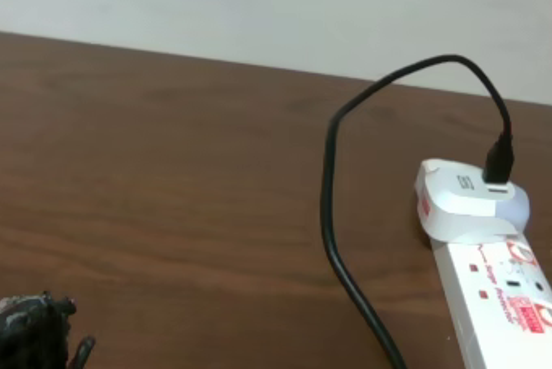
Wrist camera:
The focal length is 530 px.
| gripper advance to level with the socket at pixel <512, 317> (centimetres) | 15.3 |
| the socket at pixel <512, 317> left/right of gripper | right |
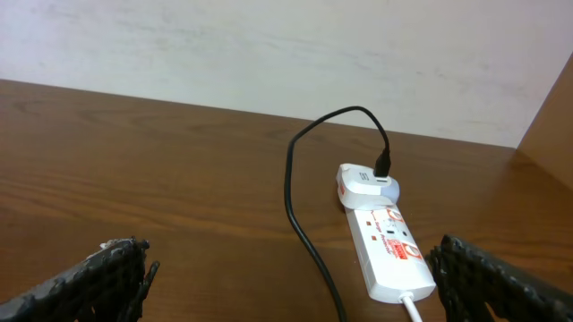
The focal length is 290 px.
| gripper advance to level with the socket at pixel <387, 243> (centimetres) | 16.2 |
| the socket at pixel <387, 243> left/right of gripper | right |
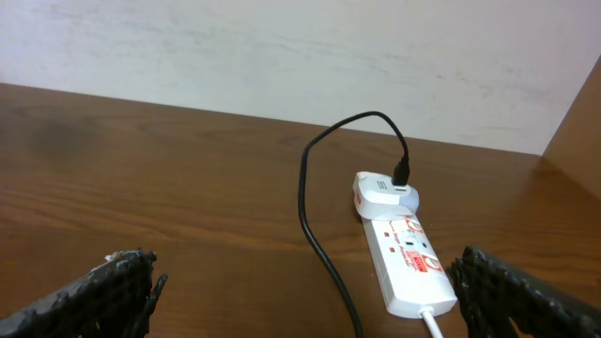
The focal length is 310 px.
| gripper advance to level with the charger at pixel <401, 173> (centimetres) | 24.0 |
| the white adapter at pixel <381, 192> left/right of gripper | right |
